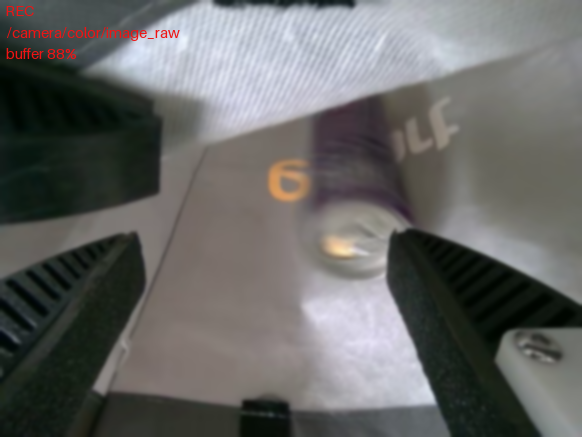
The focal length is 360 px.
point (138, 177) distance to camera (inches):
3.3
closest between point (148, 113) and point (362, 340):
point (148, 113)
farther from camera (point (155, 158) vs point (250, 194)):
point (250, 194)
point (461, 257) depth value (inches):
3.7
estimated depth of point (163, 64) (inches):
3.1
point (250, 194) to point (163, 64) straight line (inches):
8.2
